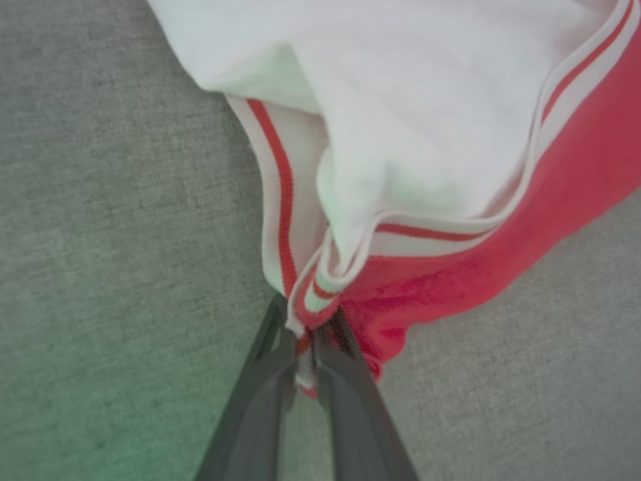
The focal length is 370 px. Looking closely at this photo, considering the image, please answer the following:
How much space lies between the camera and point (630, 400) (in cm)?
14.7

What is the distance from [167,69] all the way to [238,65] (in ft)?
0.075

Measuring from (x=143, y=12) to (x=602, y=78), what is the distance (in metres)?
0.156

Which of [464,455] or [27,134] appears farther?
[464,455]

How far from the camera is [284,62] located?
9.6 cm

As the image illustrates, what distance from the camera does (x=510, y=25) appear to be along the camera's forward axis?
12.5 centimetres

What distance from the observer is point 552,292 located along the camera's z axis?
0.137 metres

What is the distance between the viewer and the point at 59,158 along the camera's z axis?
9.5 cm

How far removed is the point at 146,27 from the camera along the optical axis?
0.328ft

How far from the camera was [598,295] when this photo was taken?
142 mm

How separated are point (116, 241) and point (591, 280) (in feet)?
0.545

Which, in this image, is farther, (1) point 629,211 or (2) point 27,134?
(1) point 629,211

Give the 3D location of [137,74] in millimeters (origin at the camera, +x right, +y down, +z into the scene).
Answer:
(-51, -46, 100)

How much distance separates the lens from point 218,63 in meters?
0.095

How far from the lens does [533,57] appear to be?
126 mm

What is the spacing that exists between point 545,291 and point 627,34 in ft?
0.341

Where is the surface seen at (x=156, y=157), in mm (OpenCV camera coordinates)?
(-46, -23, 102)

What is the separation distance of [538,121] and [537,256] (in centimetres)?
4.5

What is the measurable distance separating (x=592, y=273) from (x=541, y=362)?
0.040 meters

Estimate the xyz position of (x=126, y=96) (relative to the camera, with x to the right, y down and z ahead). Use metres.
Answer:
(-0.054, -0.039, 0.099)
